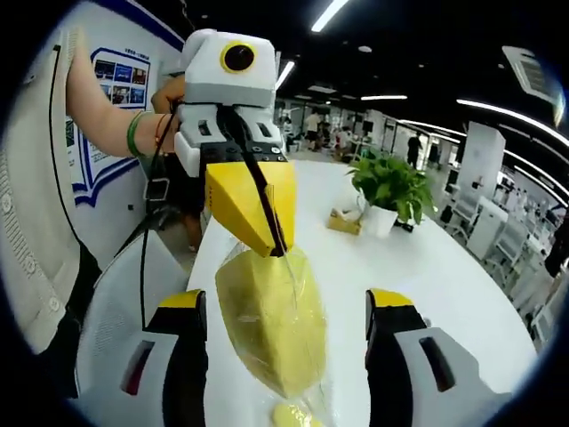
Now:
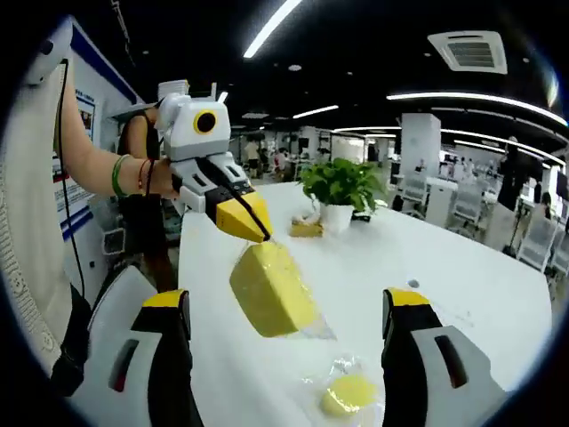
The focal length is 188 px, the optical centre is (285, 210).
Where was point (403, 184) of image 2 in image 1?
[456, 196]
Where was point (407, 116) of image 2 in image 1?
[474, 126]
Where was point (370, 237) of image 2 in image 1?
[406, 249]
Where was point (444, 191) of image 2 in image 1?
[494, 218]
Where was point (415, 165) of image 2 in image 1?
[473, 180]
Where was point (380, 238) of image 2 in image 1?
[416, 254]
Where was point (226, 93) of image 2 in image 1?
[292, 64]
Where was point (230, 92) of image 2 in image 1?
[297, 62]
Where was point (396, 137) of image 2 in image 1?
[460, 144]
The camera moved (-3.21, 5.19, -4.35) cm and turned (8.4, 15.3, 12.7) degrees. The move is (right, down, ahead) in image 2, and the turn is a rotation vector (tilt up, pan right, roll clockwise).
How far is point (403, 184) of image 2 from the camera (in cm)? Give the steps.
Same point in image 1: (456, 196)
Lens distortion: too large to triangulate
Depth ~ 308.2 cm
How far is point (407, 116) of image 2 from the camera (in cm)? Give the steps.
Same point in image 1: (474, 126)
Lens distortion: too large to triangulate
Depth ~ 403.4 cm
